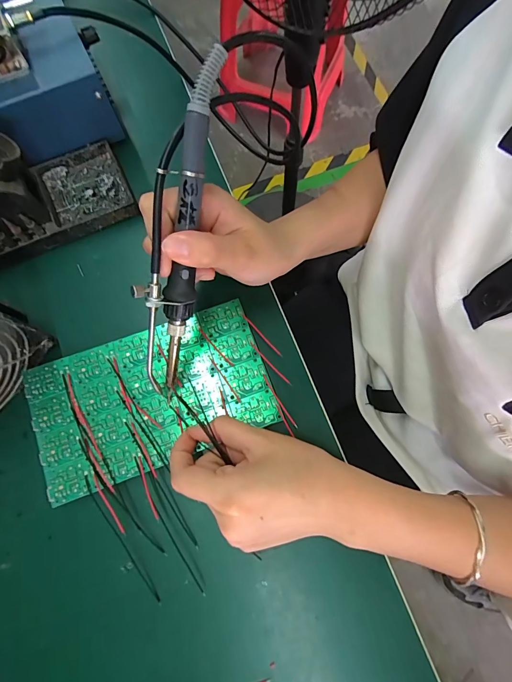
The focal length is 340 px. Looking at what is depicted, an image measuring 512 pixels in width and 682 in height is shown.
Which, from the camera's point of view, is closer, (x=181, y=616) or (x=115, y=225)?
(x=181, y=616)

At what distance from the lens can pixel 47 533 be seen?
0.250 meters

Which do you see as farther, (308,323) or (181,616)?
(308,323)

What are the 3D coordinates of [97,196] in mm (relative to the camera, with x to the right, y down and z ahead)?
(-144, -131, 311)

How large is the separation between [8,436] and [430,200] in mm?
359

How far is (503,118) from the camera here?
0.182 metres

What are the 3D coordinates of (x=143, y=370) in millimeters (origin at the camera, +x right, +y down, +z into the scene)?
(-86, 23, 264)

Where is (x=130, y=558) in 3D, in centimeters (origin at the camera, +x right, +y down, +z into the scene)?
(-8.9, 15.4, 24.3)

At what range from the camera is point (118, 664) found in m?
0.230

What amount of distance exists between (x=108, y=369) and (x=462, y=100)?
29.7cm

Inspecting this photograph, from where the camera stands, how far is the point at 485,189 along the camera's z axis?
0.651 ft

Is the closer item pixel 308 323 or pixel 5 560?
pixel 5 560

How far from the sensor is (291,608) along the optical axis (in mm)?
238

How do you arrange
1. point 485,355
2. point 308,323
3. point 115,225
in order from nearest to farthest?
point 485,355
point 115,225
point 308,323

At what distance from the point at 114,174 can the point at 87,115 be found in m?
0.047

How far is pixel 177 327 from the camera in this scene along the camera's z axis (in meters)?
0.228

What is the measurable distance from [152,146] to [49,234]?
5.27 inches

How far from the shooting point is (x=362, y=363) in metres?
0.407

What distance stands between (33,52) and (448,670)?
54.97 inches

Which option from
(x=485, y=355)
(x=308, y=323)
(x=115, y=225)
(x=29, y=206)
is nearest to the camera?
(x=485, y=355)

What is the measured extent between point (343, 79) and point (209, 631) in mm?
1630

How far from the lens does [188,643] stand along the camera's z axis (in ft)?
0.763

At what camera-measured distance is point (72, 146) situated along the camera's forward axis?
0.308 metres
